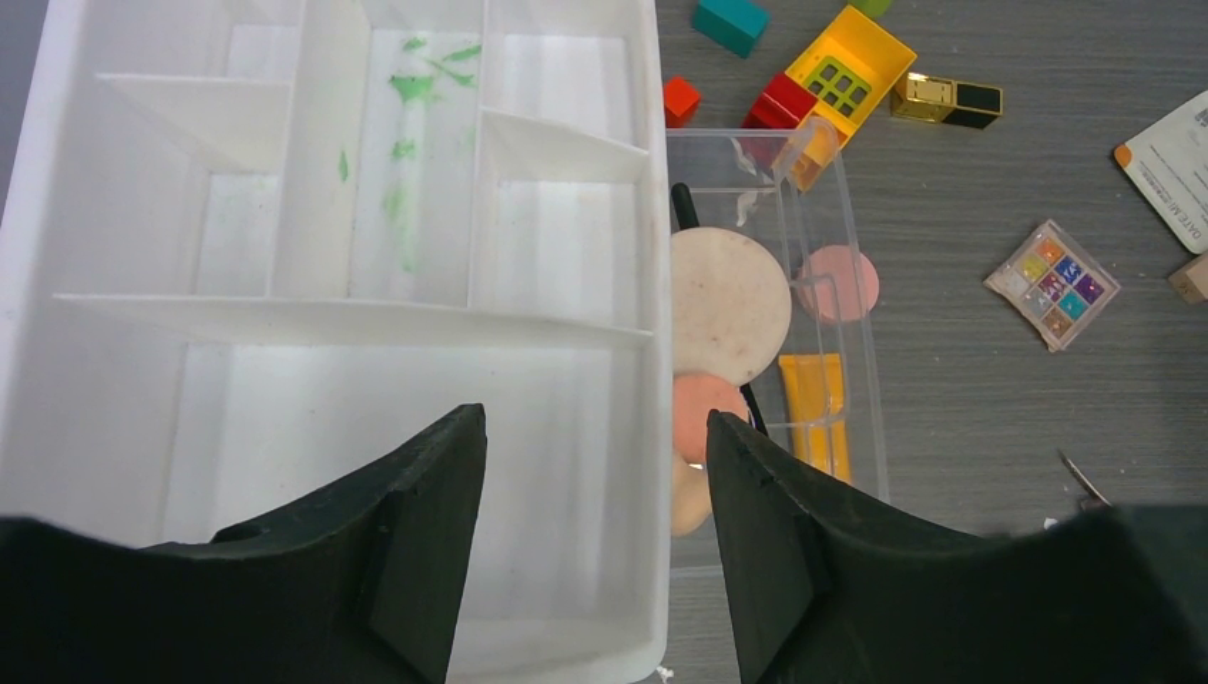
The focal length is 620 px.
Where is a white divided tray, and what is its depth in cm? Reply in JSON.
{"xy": [334, 235], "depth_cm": 19.8}
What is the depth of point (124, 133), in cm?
18.4
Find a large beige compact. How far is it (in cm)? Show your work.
Position in the image: (731, 302)
Edges: (730, 231), (732, 383)
Span in pixels = sqrt((732 - 730)^2 + (383 - 231)^2) = 152 px
Actual span: about 8.2 cm
Distance = focal length * actual span / span in pixels = 620 * 8.2 / 152 = 33.4 cm
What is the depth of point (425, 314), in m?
0.17
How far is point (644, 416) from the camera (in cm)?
19.9
